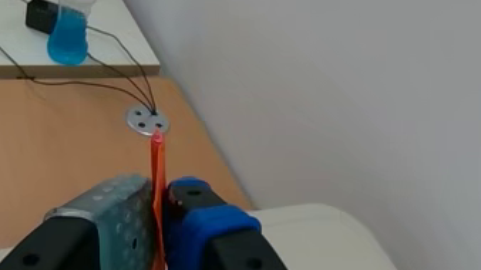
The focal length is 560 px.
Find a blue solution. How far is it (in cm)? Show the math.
Position in the image: (67, 46)
Edges: (62, 63), (79, 12)
Size in pixels = sqrt((79 - 62)**2 + (63 - 12)**2) = 54 px
True size ~ 9.4 cm
Distance = focal length * true size / size in pixels = 560 * 9.4 / 54 = 97.5 cm
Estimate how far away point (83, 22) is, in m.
0.949
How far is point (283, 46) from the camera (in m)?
0.796
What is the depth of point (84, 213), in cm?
10.3
